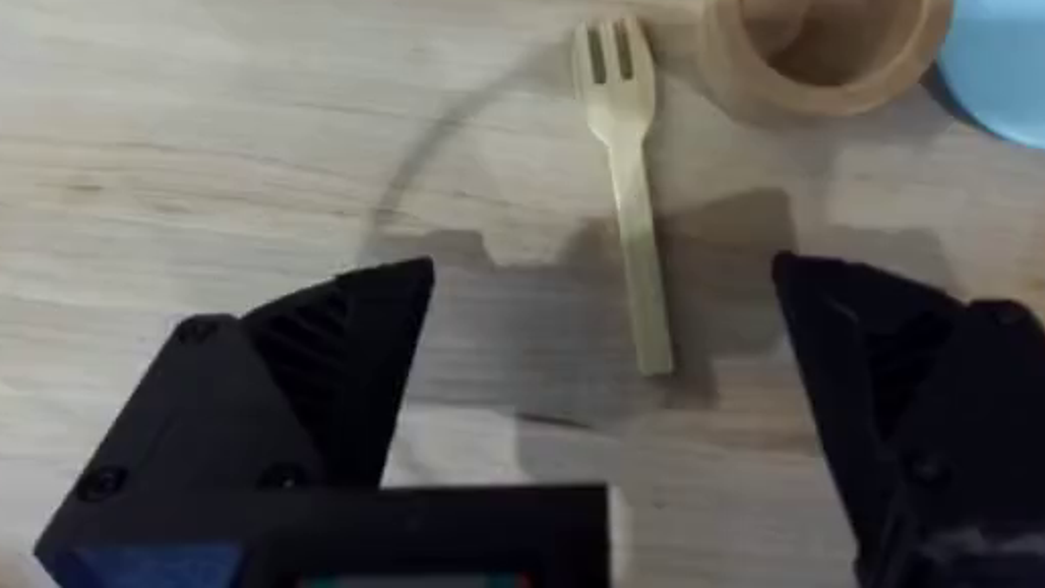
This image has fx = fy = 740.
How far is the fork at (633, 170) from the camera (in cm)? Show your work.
Physical size ≈ 11.2 cm
Edges: (604, 23), (672, 366)
Apparent size = √((672 - 604)² + (366 - 23)²) = 350 px
Distance = focal length · physical size / apparent size = 740 · 11.2 / 350 = 23.7 cm
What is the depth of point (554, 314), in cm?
24.4
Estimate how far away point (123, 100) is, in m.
0.247
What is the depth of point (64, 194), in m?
0.250
